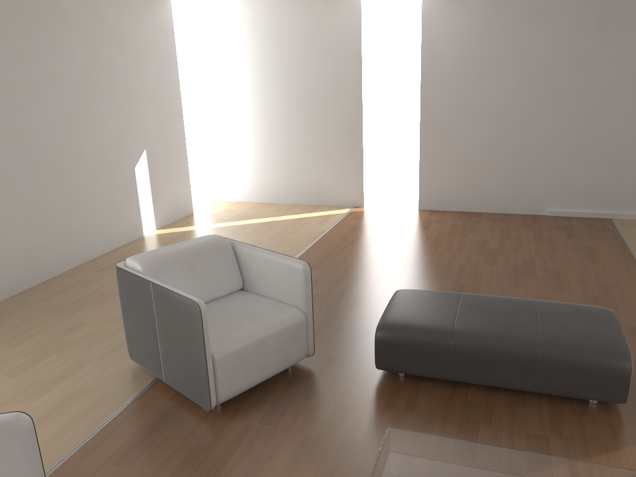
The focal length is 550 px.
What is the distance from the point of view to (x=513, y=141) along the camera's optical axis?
6292 millimetres

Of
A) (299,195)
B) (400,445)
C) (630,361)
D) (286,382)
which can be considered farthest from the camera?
(299,195)

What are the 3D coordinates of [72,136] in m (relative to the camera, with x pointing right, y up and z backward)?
(-2.28, 0.94, -5.11)

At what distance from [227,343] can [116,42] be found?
13.3 feet

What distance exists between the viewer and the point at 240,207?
24.1 feet

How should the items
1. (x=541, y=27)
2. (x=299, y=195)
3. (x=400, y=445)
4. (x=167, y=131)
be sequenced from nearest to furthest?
(x=400, y=445), (x=541, y=27), (x=167, y=131), (x=299, y=195)

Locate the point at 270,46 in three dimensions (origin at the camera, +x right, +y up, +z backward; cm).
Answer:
(-60, 240, -691)

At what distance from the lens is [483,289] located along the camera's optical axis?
435 cm

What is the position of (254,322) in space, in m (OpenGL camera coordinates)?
(-0.35, -0.46, -3.03)

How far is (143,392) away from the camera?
310cm

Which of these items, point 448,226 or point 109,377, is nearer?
point 109,377

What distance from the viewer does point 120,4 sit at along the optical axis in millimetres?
5611

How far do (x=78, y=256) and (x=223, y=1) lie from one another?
374 centimetres

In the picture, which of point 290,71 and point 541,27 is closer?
point 541,27

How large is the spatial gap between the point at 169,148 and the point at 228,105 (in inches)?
46.6

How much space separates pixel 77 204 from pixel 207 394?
3.19m

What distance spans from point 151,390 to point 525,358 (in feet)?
6.69

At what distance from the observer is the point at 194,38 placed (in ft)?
23.7

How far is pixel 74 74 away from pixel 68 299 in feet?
6.96

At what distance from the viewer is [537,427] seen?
8.79 ft

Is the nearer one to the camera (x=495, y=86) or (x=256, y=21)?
(x=495, y=86)

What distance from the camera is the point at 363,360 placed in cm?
335

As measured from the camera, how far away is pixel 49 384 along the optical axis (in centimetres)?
323
